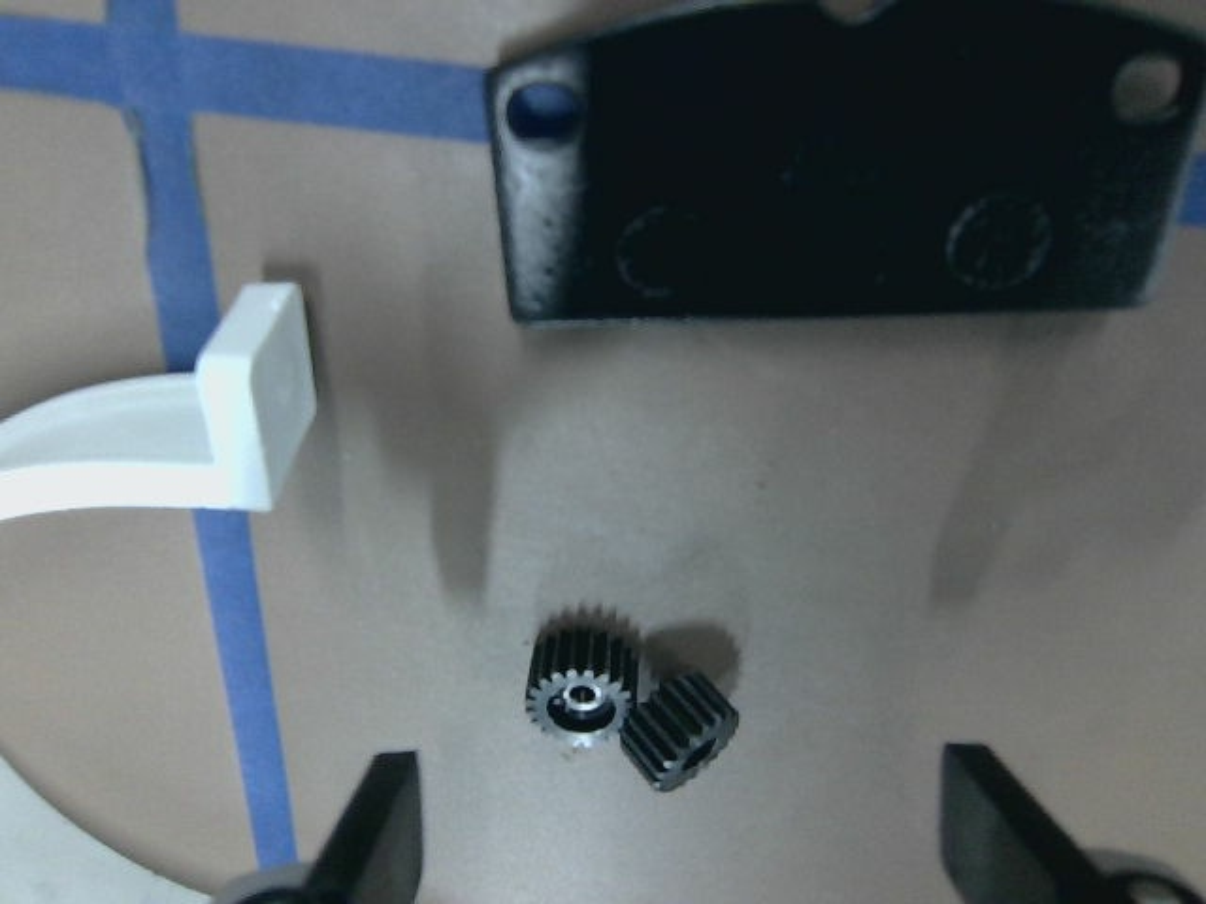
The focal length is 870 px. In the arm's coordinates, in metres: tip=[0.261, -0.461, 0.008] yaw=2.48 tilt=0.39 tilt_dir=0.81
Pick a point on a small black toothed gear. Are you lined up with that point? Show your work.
Small black toothed gear: pixel (586, 695)
Spot straight below the gripper: (675, 756)
Gap right in the image: about -0.017 m
Gap up in the image: about 0.006 m
Image right, in the arm's axes = (cos(yaw), sin(yaw)) = (cos(2.48), sin(2.48)) = (-0.789, 0.614)
Image up, in the arm's axes = (-sin(yaw), cos(yaw)) = (-0.614, -0.789)
Move = gap right * image right + gap up * image up = -0.017 * (-0.789, 0.614) + 0.006 * (-0.614, -0.789) = (0.010, -0.015) m
Goal = tip + move = (0.261, -0.461) + (0.010, -0.015) = (0.271, -0.476) m
Length of the move = sqrt(0.010^2 + (-0.015)^2) = 0.018 m
Lined up (within 0.02 m)? 0.018 < 0.02, so yes
